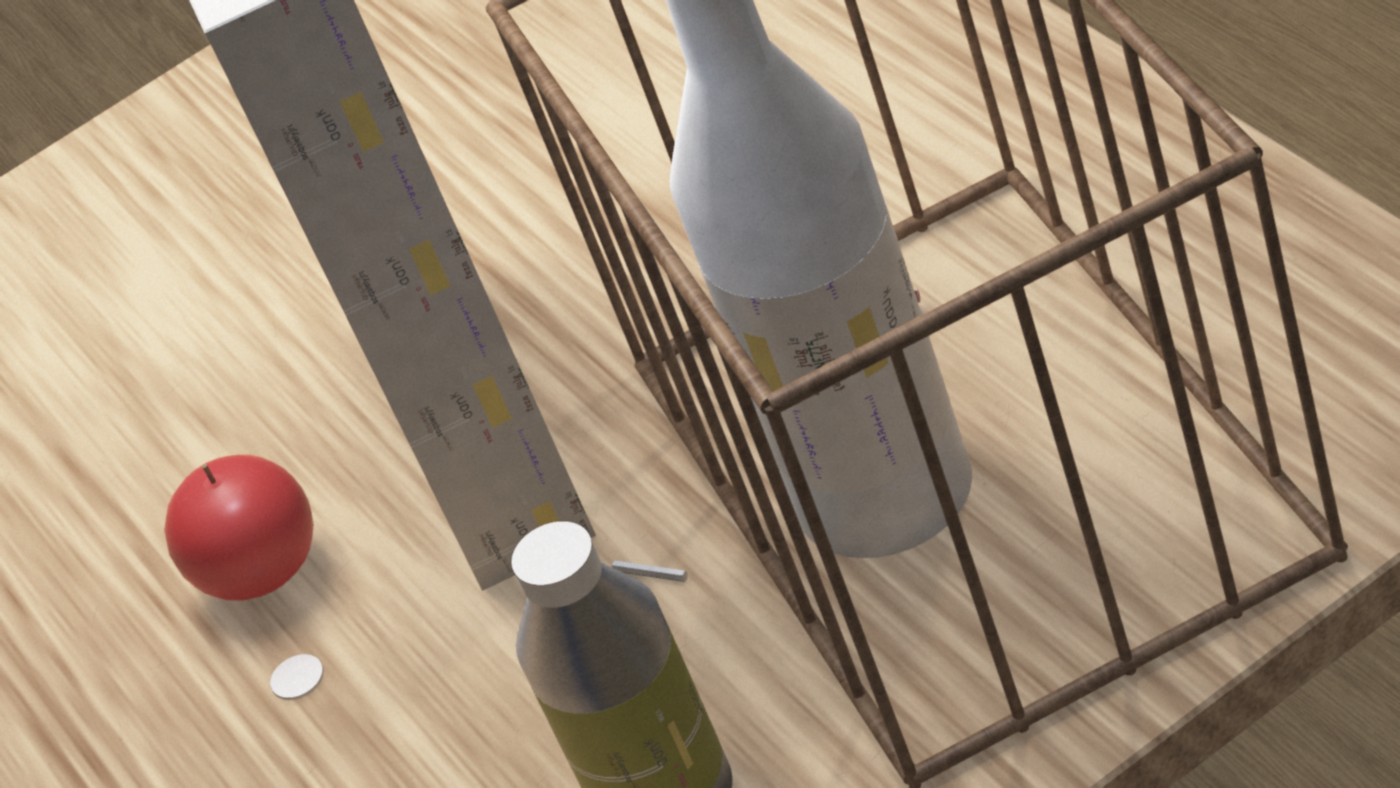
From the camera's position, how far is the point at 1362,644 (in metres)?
2.081

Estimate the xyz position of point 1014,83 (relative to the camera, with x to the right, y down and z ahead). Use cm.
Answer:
(13.3, -13.1, 135.5)

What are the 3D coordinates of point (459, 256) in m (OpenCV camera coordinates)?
(-0.094, -0.054, 1.254)

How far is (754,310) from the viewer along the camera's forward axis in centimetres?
122.2

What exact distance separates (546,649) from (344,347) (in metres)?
0.368

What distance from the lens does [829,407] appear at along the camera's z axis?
125.3 centimetres

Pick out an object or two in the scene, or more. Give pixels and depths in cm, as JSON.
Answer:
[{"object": "coin", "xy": [297, 677], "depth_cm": 135.6}]

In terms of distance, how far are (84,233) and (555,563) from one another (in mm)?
553

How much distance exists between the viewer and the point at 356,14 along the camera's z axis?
117.3 centimetres

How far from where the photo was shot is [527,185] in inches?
61.03

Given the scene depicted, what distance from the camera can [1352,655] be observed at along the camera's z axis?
2.077 meters

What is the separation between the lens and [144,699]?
4.513ft

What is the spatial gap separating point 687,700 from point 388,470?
0.277 m

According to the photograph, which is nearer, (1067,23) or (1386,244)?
(1386,244)

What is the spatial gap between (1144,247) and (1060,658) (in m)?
0.210

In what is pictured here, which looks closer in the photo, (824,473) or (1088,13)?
(824,473)

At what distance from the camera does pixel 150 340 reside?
1.548 m

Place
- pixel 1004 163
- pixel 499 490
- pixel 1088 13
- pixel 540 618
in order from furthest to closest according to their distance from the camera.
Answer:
pixel 1088 13, pixel 1004 163, pixel 499 490, pixel 540 618
